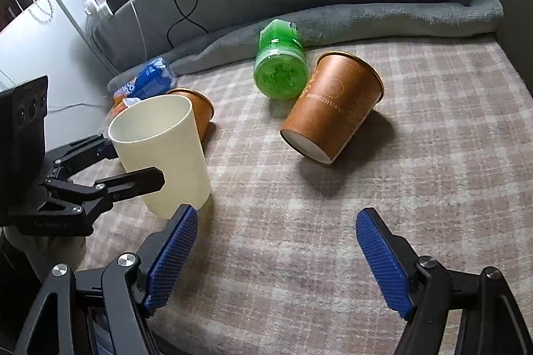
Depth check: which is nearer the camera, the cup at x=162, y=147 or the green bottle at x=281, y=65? The cup.
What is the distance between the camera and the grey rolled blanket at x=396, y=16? Around 277 millimeters.
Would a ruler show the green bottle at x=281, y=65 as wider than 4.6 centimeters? Yes.
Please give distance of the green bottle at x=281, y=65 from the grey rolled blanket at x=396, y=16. Around 174 millimeters.
